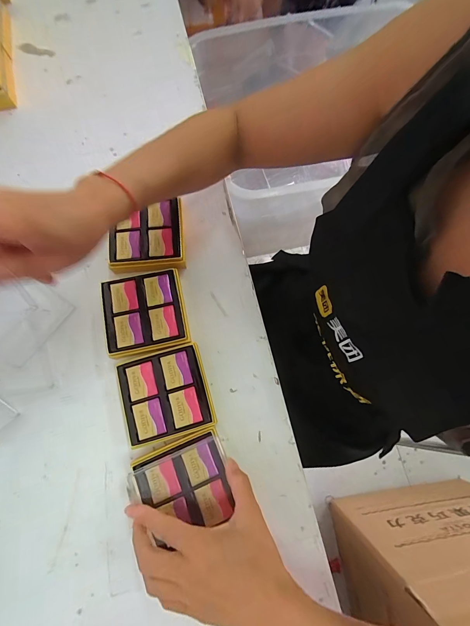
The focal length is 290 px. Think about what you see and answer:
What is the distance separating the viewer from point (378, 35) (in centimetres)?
24.7

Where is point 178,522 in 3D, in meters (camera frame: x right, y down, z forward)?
(-0.052, 0.195, 0.271)

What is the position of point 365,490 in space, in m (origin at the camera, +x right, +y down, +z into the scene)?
(0.465, 0.633, 1.040)

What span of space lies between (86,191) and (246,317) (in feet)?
0.744

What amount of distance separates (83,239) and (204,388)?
203mm

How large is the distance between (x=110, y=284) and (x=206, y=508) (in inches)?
10.93

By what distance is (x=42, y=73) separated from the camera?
48.6 cm

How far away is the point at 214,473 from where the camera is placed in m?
0.314

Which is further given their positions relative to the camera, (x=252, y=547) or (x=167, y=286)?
(x=167, y=286)

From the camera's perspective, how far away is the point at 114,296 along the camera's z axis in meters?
0.365

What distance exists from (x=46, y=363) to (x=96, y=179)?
0.781 ft

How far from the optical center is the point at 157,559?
0.255 meters

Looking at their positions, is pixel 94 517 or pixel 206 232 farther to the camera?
pixel 206 232

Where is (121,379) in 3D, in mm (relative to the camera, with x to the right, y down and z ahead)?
(-132, 77, 340)

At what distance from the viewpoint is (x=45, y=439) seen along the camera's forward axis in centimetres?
34.6

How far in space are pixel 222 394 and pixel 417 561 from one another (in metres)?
0.665

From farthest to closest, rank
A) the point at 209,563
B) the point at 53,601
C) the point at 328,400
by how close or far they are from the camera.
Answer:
the point at 328,400, the point at 53,601, the point at 209,563

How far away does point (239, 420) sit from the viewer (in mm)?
355

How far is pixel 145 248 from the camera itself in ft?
1.248

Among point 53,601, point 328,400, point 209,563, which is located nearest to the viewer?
point 209,563

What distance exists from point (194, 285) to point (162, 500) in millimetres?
254

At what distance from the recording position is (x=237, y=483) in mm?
287

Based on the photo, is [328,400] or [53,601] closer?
[53,601]
